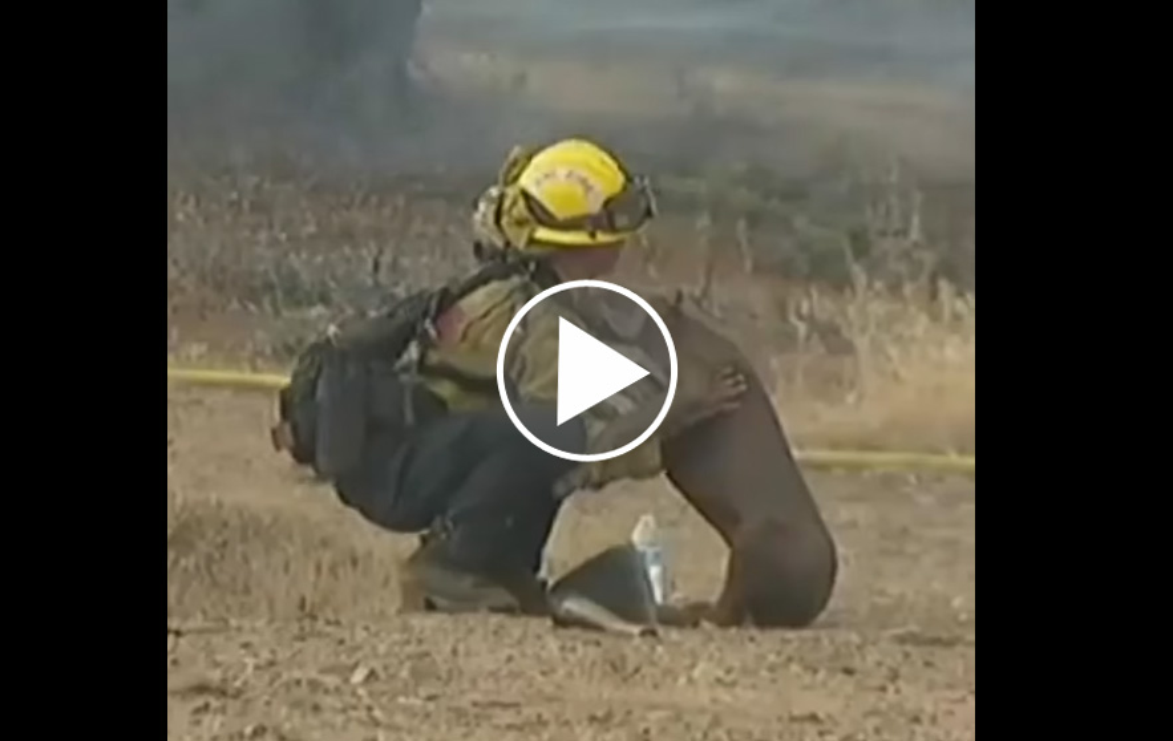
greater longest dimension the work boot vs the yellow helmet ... The yellow helmet
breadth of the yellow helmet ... 0.23 metres
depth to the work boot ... 4.66 metres
